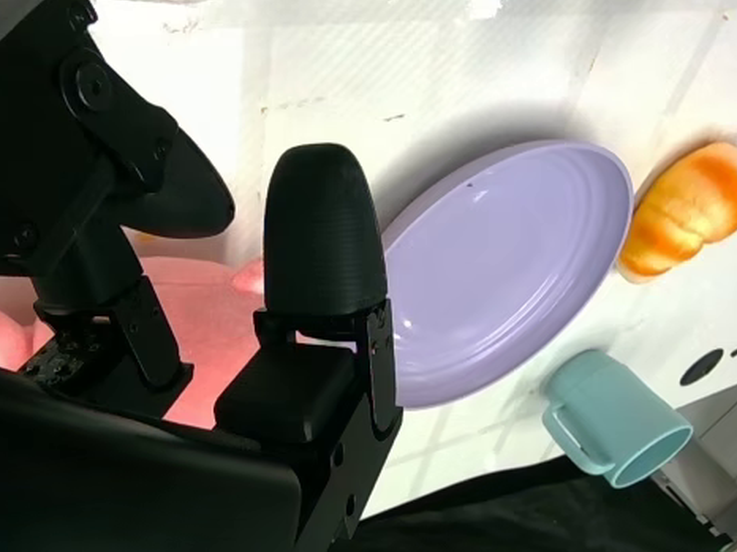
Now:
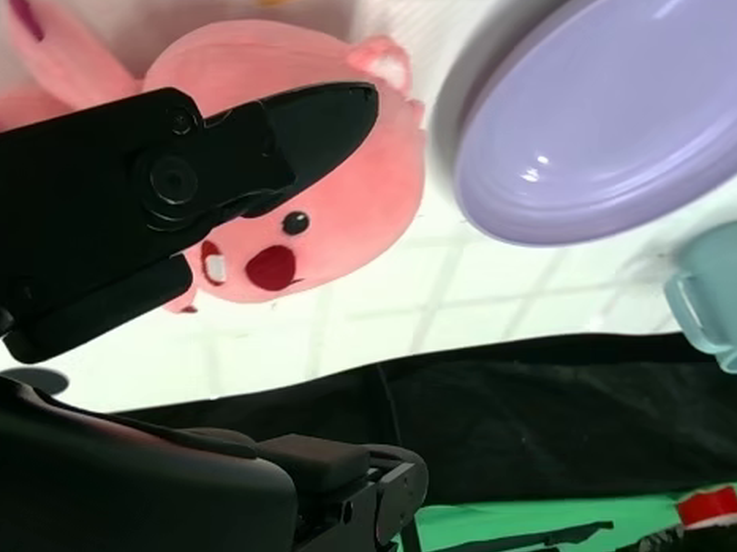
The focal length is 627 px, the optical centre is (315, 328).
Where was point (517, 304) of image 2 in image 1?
[418, 461]
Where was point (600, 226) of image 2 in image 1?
[476, 379]
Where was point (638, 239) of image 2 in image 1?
[510, 382]
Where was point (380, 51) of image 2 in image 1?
[261, 271]
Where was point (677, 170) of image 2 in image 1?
[527, 319]
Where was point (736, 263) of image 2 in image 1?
[595, 388]
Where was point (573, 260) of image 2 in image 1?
[458, 411]
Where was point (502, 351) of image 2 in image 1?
[408, 506]
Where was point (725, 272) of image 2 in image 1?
[589, 398]
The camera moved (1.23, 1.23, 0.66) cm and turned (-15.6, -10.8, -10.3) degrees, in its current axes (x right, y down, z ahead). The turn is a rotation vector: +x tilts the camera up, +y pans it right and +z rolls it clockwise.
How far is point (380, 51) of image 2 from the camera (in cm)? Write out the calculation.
Same point in image 1: (261, 271)
Lens distortion: small
With the camera's turn undone = (261, 271) rotated by (15.6, 10.8, 10.3) degrees = (408, 91)
Shift in y = 91 − 51 = 40 px
Pixels from centre = 91 − 328 = -237 px
Depth = (focal length × move down − pixels from centre × move ahead) / shift = (627 × 1.23 − (-237) × 0.66) / 40 = (771.21 − (-156.42)) / 40 = 927.63 / 40 = 23.2 cm
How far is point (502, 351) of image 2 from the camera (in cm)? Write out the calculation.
Same point in image 1: (408, 506)
Lens distortion: small
With the camera's turn undone = (408, 506) rotated by (15.6, 10.8, 10.3) degrees = (508, 359)
Shift in y = 359 − 351 = 8 px, too small to triangulate
Depth by eye ≈ 100.7 cm
